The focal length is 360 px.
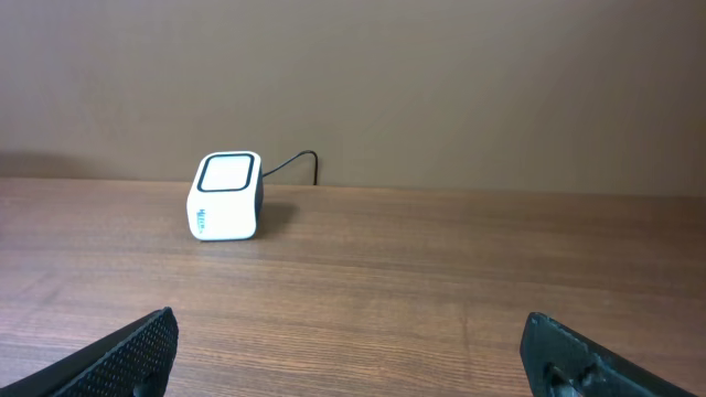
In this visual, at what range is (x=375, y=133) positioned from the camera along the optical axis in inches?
23.35

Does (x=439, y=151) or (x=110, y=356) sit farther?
(x=439, y=151)

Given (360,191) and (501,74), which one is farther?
(360,191)

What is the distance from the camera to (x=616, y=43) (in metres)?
0.492

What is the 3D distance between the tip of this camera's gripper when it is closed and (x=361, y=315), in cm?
27.2

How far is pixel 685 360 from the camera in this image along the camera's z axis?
0.302m

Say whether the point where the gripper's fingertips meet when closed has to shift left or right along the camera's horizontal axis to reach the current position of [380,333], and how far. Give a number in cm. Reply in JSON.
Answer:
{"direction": "right", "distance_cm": 2.9}

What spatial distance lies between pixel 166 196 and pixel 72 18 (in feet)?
1.043

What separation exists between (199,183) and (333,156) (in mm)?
228

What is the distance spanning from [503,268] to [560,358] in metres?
0.369

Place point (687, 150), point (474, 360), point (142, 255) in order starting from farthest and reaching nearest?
point (687, 150), point (142, 255), point (474, 360)

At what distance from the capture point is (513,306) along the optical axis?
1.186 ft

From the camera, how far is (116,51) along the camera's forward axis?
1.917 feet

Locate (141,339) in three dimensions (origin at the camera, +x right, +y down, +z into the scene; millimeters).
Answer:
(-46, 32, 79)

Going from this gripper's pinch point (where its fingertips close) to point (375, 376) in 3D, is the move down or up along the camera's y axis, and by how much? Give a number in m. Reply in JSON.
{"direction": "down", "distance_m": 0.112}

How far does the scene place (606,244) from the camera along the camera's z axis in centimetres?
46.1

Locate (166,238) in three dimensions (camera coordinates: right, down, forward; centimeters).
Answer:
(-25.3, 5.7, 49.2)

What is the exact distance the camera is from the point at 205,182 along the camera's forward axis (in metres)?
0.487

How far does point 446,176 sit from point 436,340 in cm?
34.2

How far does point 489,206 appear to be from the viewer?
55.8 centimetres

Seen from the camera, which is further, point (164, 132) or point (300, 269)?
point (164, 132)

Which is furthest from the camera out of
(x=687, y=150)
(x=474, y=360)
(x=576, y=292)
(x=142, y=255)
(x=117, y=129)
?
(x=117, y=129)

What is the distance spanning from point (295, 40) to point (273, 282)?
0.363 m

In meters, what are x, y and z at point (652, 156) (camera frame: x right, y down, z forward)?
(0.474, -0.065, 0.554)

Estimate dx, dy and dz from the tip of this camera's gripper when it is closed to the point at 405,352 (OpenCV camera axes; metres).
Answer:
(0.049, 0.101, 0.218)

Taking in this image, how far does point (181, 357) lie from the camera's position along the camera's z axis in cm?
31.1

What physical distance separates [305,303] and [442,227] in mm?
233
